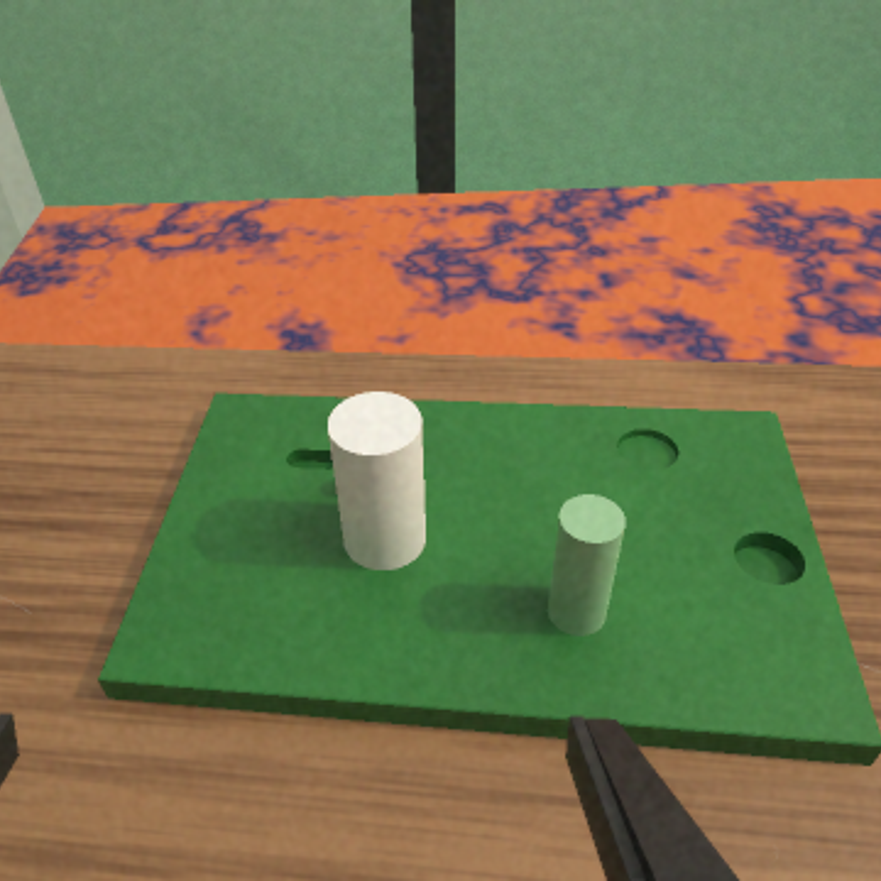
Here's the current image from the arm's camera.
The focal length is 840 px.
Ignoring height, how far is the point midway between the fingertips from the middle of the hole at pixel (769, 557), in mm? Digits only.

163

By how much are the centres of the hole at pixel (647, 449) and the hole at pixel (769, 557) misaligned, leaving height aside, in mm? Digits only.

55

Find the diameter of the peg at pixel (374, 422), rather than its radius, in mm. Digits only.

27

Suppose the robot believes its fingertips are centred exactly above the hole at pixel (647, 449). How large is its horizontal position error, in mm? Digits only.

183

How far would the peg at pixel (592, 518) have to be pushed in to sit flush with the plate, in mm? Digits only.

41

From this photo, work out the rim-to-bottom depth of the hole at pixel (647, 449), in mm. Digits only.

3

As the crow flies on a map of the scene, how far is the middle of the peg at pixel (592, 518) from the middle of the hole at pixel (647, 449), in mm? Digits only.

75

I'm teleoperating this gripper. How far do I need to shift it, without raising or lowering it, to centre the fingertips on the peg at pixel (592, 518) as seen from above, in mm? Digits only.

109

